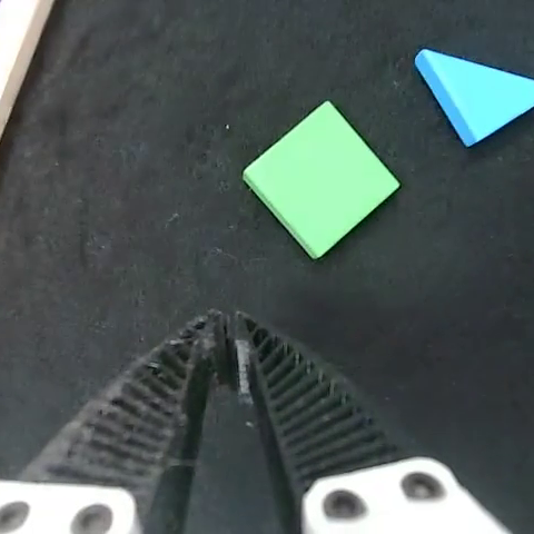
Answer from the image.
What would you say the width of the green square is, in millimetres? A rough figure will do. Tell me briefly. Probably around 36 mm.
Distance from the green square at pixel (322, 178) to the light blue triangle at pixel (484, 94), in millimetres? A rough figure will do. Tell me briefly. Best guess: 61 mm.
